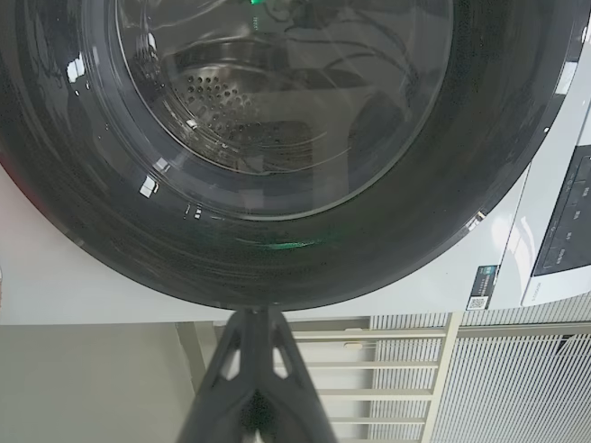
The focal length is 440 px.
Q: I'm wondering how far pixel x=277, y=263 is from pixel x=549, y=376. (in cm) Tell me briefly.
A: 186.0 cm
Q: I need to know which of pixel x=549, y=376 and pixel x=346, y=38 is farther from the camera. Tell me briefly.
A: Pixel x=549, y=376 is the more distant one.
Q: Depth of pixel x=277, y=263 from the viewer? (in cm) Tell me briefly.
A: About 44.3 cm from the camera.
Q: Along the viewing direction, how far away is pixel x=175, y=212? (in cm) Tell me briefly.
A: Roughly 42.6 cm from the viewpoint.
Q: Which is nearer to us in this shot, pixel x=99, y=180 or pixel x=451, y=254? Tell me briefly.
A: Looks like pixel x=99, y=180.
Q: What distance separates pixel x=472, y=438 from the camera? (in cm) Tell me briefly.
A: About 206.0 cm from the camera.
